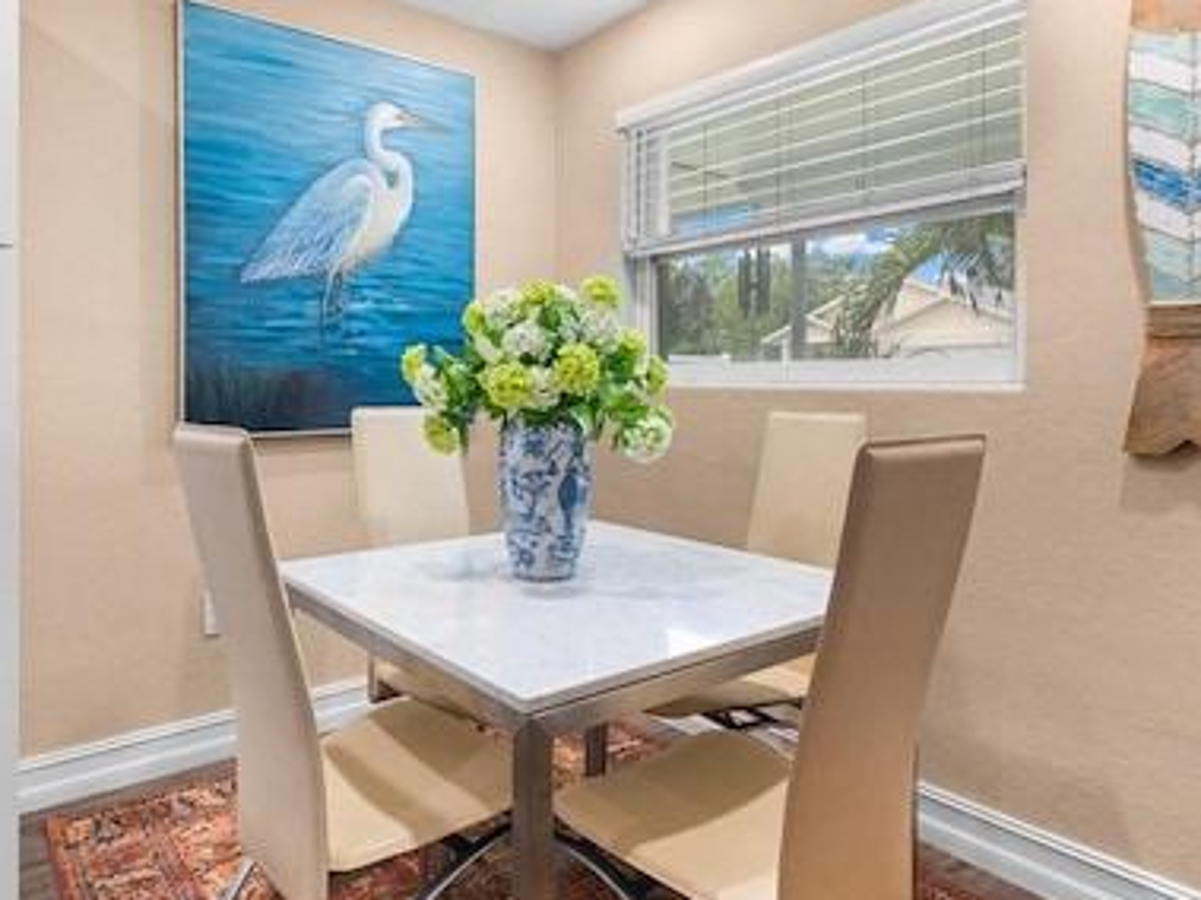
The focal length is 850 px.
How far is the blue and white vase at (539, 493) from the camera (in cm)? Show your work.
Endpoints: (545, 424), (545, 582)
Real span ≈ 30.8 cm
Apparent span = 582 - 424 = 158 px
Depth = focal length · real span / apparent span = 850 · 30.8 / 158 = 165.7 cm
